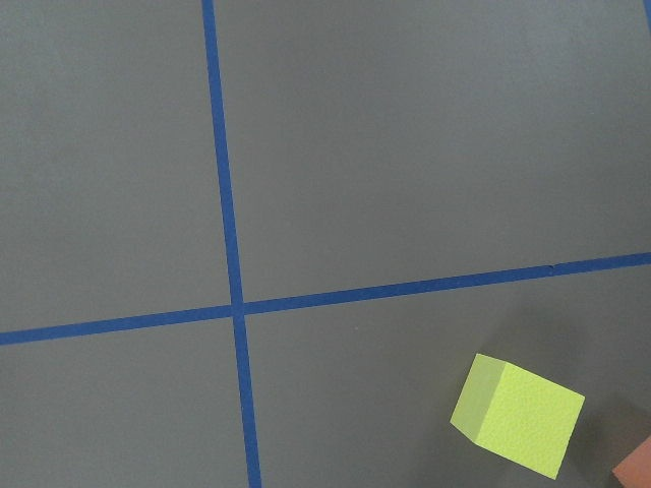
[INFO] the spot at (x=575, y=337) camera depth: 39.1 centimetres
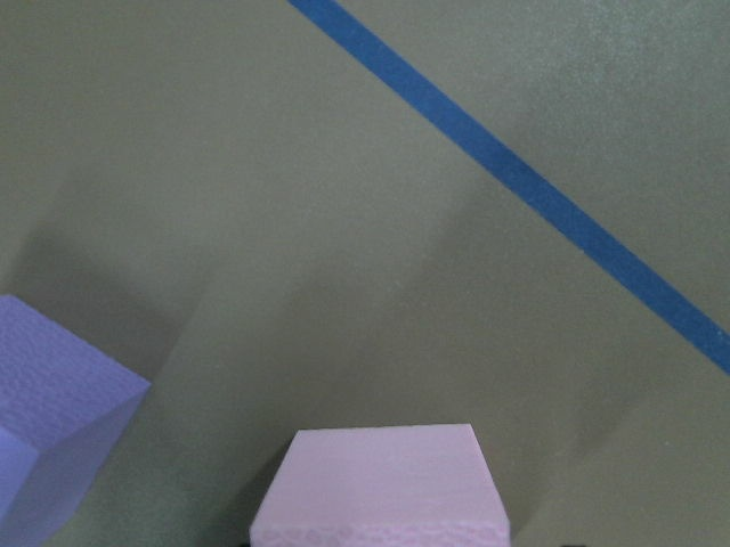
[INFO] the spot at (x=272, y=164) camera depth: 18.0 centimetres
